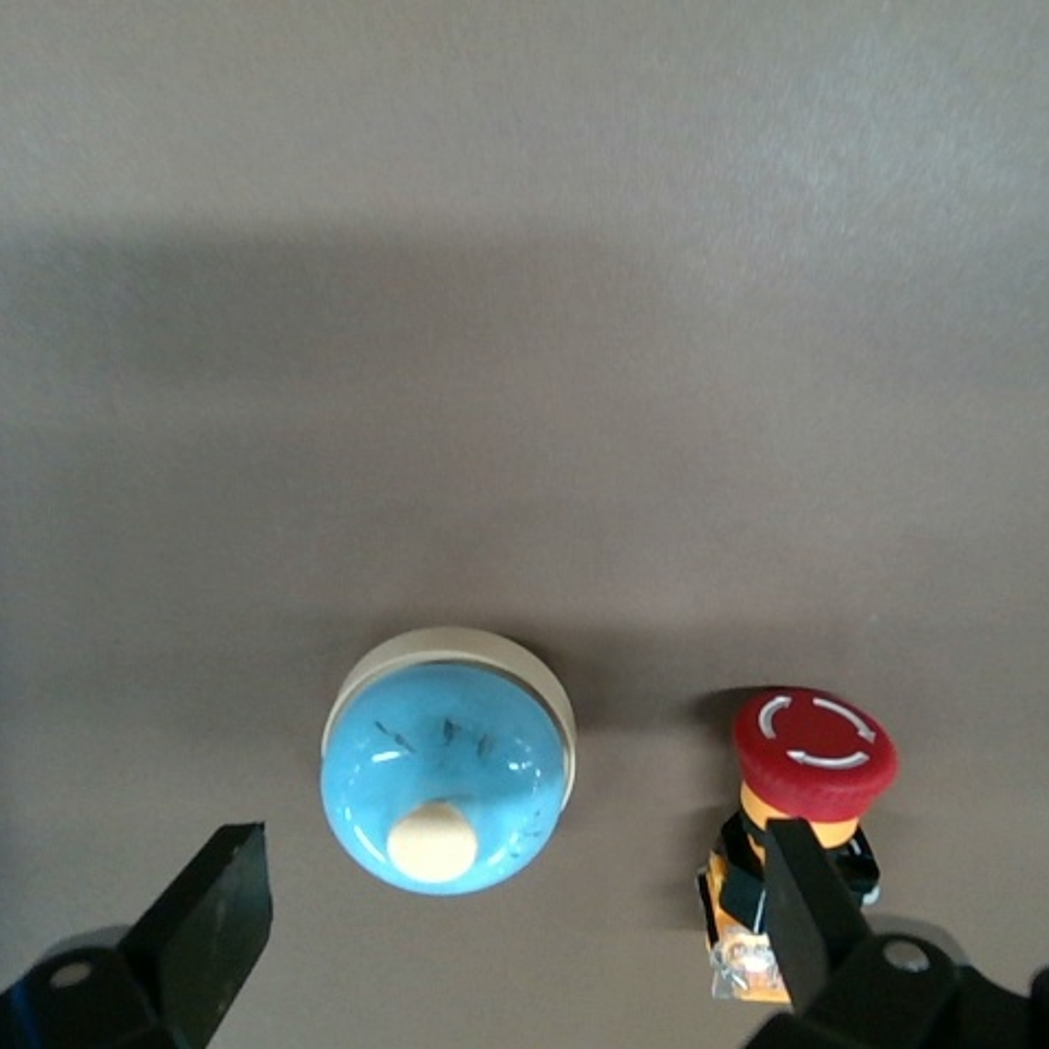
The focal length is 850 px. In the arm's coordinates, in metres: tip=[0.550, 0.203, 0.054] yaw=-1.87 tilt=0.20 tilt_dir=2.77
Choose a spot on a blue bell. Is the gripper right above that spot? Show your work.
Blue bell: pixel (449, 785)
Going straight down, the gripper lands at: (523, 753)
Offset right in the picture ≈ -0.017 m
Offset up in the picture ≈ -0.004 m
Picture right, in the arm's axes = (cos(yaw), sin(yaw)) = (cos(-1.87), sin(-1.87)) = (-0.295, -0.956)
Picture up, in the arm's axes = (-sin(yaw), cos(yaw)) = (0.956, -0.295)
Move = offset right × picture right + offset up × picture up = -0.017 × (-0.295, -0.956) + (-0.004) × (0.956, -0.295) = (0.001, 0.017) m
New position = tip + move = (0.550, 0.203) + (0.001, 0.017) = (0.551, 0.220) m
Distance to move = √(0.001² + 0.017²) = 0.017 m
Lined up (within 0.02 m)? 0.017 < 0.02, so yes
